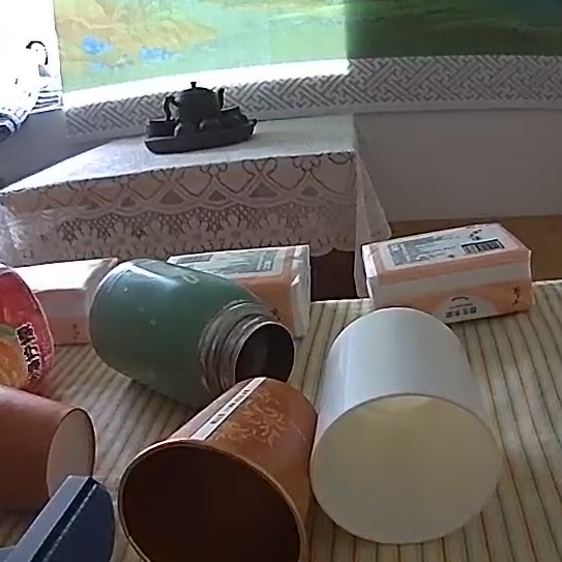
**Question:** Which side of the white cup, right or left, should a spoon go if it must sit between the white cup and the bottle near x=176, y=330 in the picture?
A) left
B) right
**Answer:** A) left

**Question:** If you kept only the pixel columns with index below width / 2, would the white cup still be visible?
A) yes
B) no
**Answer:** B) no

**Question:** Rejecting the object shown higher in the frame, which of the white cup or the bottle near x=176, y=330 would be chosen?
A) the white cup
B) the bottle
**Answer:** A) the white cup

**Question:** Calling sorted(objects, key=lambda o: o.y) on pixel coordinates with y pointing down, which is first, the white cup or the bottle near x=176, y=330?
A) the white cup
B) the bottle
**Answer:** B) the bottle

